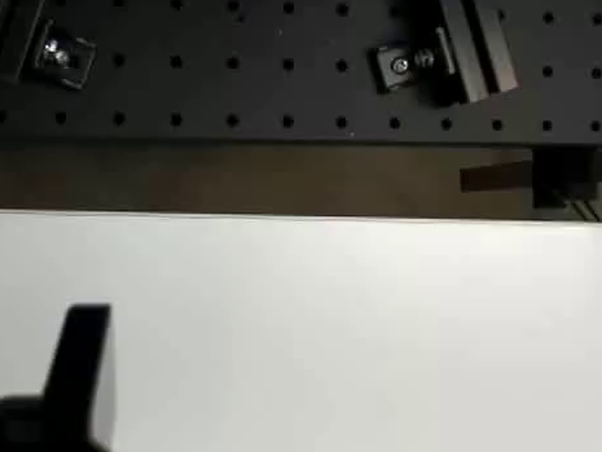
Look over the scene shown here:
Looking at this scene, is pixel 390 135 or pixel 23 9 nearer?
pixel 23 9

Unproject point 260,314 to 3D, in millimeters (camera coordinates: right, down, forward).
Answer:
(-23, 49, 529)

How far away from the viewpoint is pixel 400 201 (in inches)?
53.56

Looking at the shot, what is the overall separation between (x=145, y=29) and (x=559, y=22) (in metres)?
0.25

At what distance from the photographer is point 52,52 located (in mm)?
497

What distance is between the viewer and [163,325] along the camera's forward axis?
51.4 centimetres

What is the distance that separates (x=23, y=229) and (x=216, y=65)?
14.1cm

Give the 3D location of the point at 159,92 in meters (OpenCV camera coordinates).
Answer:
(-0.079, -0.074, 0.522)

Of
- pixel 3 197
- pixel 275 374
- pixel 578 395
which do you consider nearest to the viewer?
pixel 275 374

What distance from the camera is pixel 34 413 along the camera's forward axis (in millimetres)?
119

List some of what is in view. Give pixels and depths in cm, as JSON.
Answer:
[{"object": "black perforated plate", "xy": [268, 88], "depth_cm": 53.9}]

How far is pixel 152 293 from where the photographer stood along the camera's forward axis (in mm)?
511

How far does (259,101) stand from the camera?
21.16 inches

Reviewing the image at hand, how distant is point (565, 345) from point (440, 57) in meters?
0.18

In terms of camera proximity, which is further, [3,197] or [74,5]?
[3,197]

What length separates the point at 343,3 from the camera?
1.827ft

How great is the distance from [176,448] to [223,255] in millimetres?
109

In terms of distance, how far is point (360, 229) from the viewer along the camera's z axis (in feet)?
1.78
